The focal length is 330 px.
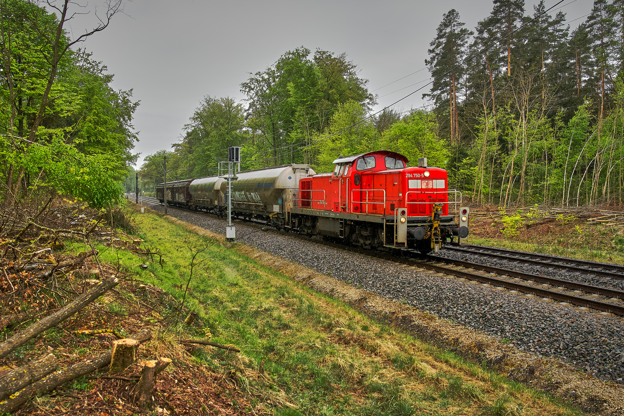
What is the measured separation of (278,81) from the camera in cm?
3766

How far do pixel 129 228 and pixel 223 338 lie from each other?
38.3 feet

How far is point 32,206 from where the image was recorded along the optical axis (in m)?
6.81

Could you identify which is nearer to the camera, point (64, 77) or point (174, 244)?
point (174, 244)

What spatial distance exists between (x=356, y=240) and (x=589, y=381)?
9.46 meters

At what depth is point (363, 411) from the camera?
3895 millimetres

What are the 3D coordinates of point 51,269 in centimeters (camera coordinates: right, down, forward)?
(-343, 80, 432)

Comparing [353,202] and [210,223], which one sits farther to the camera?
[210,223]

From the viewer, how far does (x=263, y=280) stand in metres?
9.65

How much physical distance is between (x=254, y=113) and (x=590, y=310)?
129 ft

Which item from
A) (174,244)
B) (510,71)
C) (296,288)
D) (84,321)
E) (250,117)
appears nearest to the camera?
(84,321)

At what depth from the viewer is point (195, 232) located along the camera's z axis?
2053cm

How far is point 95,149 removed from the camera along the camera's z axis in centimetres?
2091

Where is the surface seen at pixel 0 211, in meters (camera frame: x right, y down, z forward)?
(-5.24, 0.06, 5.52)

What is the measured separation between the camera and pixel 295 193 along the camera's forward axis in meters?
18.2

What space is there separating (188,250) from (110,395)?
36.9ft

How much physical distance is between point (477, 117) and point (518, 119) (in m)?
5.69

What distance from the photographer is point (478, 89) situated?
103 ft

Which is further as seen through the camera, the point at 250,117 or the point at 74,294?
the point at 250,117

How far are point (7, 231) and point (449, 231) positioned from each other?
11.5m

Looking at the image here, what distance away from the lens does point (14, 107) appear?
10.8 metres

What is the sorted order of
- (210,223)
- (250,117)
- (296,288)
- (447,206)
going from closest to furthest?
(296,288), (447,206), (210,223), (250,117)

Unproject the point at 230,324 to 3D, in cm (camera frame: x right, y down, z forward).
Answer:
(-146, 207, 585)
